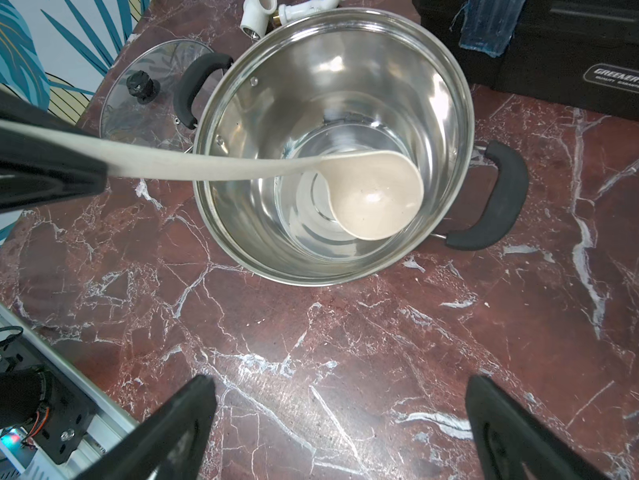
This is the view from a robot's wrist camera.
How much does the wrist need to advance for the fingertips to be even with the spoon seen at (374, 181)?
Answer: 16.9 centimetres
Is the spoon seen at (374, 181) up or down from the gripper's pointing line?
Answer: Up
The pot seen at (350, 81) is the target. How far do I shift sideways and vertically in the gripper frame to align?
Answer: 1.3 centimetres to the right; 9.8 centimetres up
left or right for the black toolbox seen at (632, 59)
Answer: Right
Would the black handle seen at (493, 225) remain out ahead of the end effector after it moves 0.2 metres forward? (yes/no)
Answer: No
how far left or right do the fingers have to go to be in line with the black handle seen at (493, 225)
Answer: 10.9 centimetres to the right
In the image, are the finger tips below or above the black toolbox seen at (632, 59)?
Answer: Below
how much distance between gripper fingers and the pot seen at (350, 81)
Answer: 30.7 centimetres
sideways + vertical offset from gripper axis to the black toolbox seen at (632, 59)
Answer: 26.1 centimetres to the right; 11.2 centimetres up
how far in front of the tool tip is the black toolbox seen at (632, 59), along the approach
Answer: 21.9 centimetres
